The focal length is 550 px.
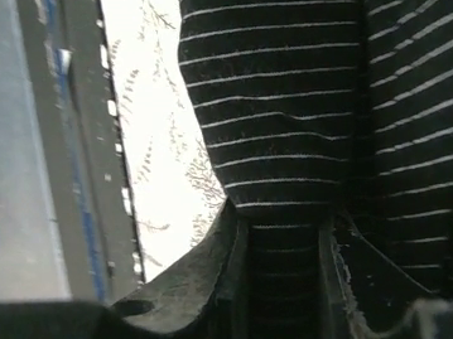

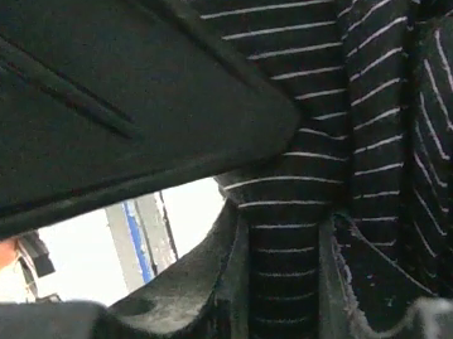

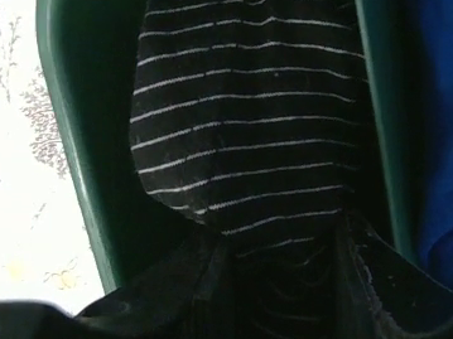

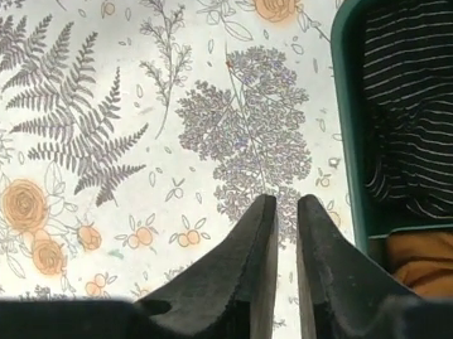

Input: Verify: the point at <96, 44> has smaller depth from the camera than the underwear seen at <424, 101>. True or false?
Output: False
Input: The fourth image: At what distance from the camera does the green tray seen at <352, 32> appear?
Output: About 242 millimeters
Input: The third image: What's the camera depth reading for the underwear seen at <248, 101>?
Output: About 109 millimeters
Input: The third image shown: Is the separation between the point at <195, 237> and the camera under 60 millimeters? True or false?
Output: False
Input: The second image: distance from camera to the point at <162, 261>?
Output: About 344 millimeters
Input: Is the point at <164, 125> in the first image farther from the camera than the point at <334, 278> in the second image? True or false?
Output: True
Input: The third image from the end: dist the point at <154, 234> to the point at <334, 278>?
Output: About 264 millimeters
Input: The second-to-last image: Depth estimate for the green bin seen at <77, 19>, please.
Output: About 113 millimeters
